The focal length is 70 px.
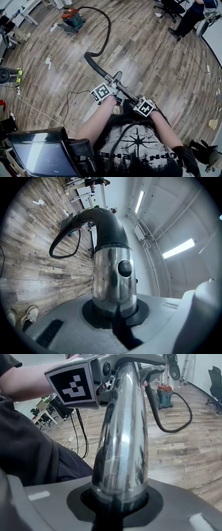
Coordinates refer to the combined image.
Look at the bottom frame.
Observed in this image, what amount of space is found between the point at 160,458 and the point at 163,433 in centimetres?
43.2

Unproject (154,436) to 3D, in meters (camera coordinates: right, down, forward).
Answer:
(0.637, -0.084, 0.957)

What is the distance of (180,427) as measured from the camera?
841 mm

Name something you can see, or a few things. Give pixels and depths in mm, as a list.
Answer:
- vacuum cleaner (165, 395): 944 mm

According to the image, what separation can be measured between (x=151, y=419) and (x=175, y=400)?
104.2 cm

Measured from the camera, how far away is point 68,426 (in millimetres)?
2019

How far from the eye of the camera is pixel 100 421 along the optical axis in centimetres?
157.9

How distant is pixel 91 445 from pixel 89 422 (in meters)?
0.732

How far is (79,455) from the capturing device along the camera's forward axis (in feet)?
4.044

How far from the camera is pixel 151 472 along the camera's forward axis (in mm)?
726

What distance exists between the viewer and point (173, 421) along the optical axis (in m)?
0.952

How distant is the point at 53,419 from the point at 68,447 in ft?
6.214

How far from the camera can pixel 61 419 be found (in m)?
2.595

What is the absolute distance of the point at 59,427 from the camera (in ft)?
7.305

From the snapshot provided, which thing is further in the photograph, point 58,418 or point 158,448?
point 58,418

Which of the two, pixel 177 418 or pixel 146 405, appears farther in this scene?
pixel 146 405

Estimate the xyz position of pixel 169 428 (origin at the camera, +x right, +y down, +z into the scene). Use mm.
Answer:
(936, -217, 924)

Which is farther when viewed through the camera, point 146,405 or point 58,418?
point 58,418
